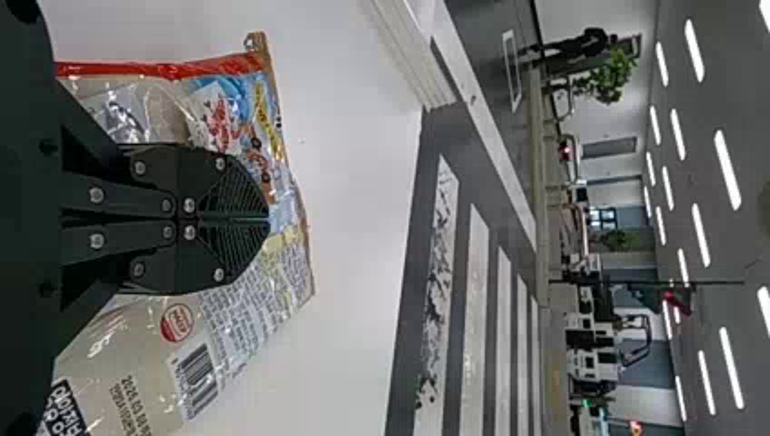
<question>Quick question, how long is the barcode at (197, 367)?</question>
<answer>My estimate is 3.3 centimeters.</answer>
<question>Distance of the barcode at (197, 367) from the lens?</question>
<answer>It's about 22.2 centimeters away.</answer>
